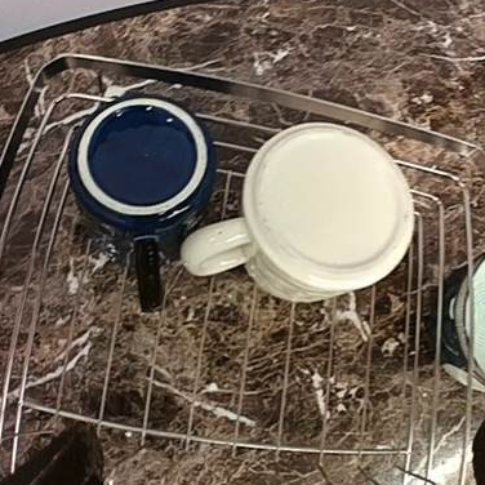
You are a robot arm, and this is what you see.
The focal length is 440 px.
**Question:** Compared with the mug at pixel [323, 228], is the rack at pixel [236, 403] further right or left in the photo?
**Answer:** left

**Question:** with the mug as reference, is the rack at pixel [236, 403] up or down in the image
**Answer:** down

